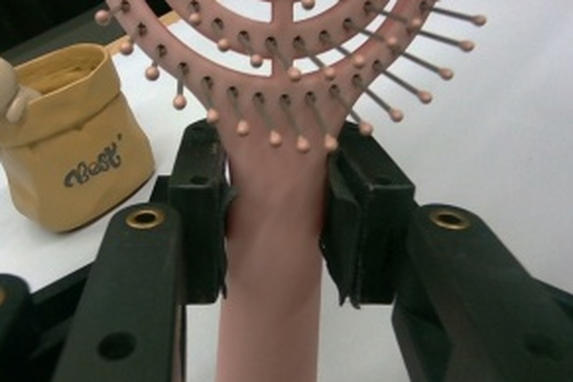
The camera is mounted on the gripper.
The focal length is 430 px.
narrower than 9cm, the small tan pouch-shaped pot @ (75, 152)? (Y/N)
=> Y
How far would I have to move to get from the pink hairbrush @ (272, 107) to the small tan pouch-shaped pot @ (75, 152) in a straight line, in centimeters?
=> 15.8cm
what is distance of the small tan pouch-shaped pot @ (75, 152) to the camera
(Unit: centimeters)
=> 21.8cm
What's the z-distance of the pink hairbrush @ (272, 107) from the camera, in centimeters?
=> 8.9cm
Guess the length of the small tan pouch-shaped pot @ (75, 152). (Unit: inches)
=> 3.9in
